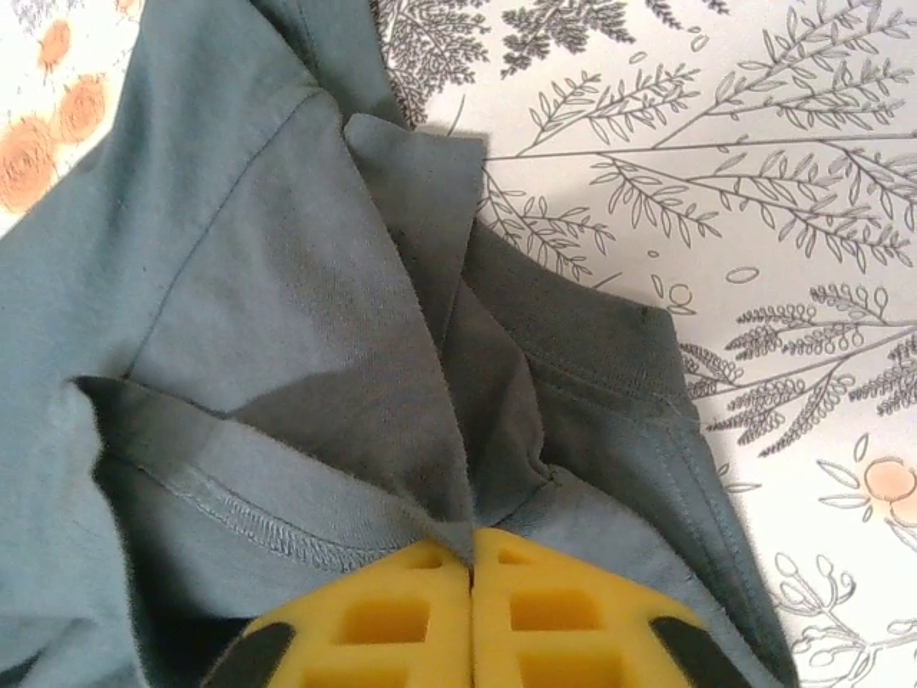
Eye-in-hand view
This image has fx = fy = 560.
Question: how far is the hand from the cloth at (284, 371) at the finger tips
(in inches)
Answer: 4

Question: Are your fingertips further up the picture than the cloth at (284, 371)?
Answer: no

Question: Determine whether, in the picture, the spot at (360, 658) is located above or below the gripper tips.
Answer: below

